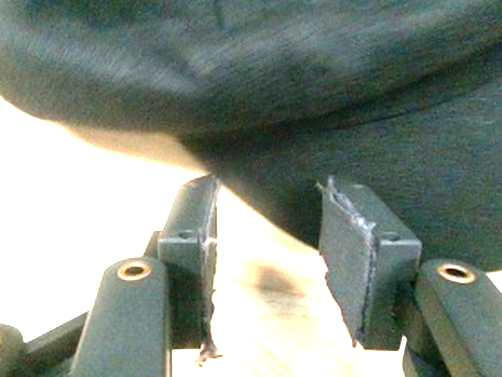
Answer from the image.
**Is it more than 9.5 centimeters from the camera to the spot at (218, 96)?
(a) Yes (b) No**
a

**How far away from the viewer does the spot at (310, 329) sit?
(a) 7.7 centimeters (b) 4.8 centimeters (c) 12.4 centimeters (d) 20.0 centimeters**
c

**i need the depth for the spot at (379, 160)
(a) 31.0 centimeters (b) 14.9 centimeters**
b

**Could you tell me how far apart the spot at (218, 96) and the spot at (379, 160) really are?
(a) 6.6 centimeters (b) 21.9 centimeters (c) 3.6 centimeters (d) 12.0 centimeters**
a

